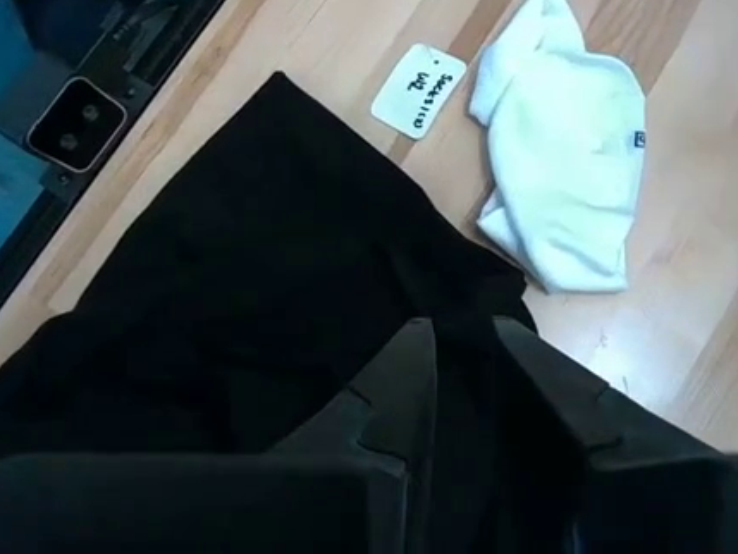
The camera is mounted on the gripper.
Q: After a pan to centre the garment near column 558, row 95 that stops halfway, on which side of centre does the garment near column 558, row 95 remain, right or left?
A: Right
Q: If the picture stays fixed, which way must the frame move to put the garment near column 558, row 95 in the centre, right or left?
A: Right
